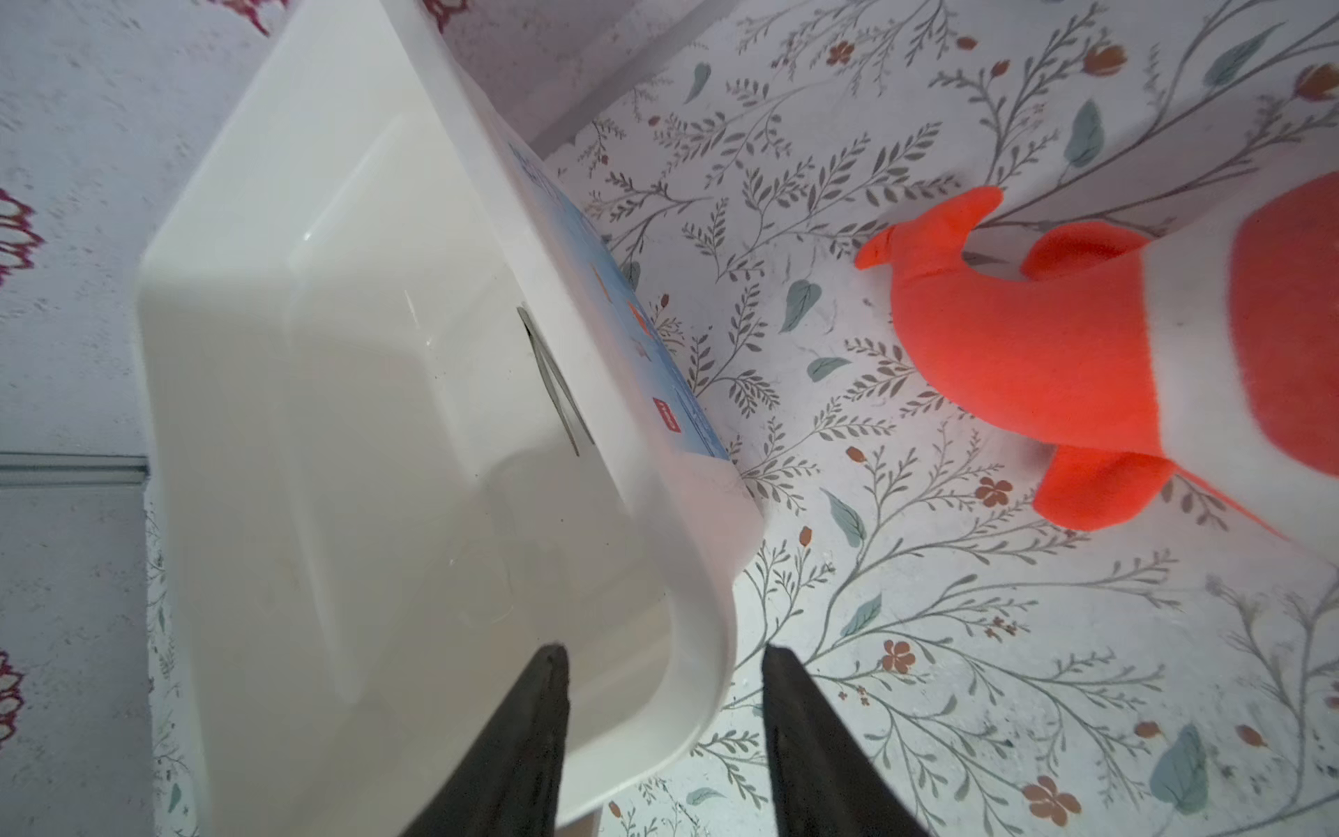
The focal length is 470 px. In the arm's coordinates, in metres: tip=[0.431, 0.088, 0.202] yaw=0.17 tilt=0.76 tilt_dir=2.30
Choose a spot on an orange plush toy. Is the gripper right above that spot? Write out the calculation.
Orange plush toy: at (1169, 364)
Going straight down, the gripper lands at: (686, 654)
Error right in the picture ≈ 0.125 m
Error up in the picture ≈ 0.071 m
Picture right, in the arm's axes = (cos(yaw), sin(yaw)) = (cos(0.17), sin(0.17)) = (0.986, 0.169)
Picture up, in the arm's axes = (-sin(yaw), cos(yaw)) = (-0.169, 0.986)
Move = error right * picture right + error up * picture up = 0.125 * (0.986, 0.169) + 0.071 * (-0.169, 0.986) = (0.111, 0.091) m
Goal = tip + move = (0.431, 0.088) + (0.111, 0.091) = (0.542, 0.179) m
Distance to move = sqrt(0.111^2 + 0.091^2) = 0.144 m
Lined up (within 0.02 m)? 0.144 >= 0.02, so no
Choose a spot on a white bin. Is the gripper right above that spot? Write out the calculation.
White bin: at (397, 536)
Going straight down, the gripper lands at: (686, 654)
Error right in the picture ≈ -0.243 m
Error up in the picture ≈ 0.007 m
Picture right, in the arm's axes = (cos(yaw), sin(yaw)) = (cos(0.17), sin(0.17)) = (0.986, 0.169)
Picture up, in the arm's axes = (-sin(yaw), cos(yaw)) = (-0.169, 0.986)
Move = error right * picture right + error up * picture up = -0.243 * (0.986, 0.169) + 0.007 * (-0.169, 0.986) = (-0.241, -0.034) m
Goal = tip + move = (0.431, 0.088) + (-0.241, -0.034) = (0.190, 0.054) m
Distance to move = sqrt((-0.241)^2 + (-0.034)^2) = 0.243 m
Lined up (within 0.02 m)? 0.243 >= 0.02, so no
